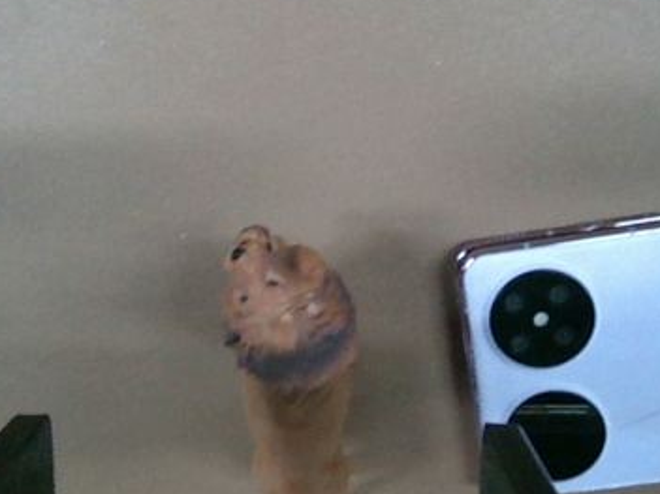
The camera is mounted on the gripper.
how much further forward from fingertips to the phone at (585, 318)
5.7 centimetres from the fingertips.
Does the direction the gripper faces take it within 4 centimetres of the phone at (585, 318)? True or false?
False.
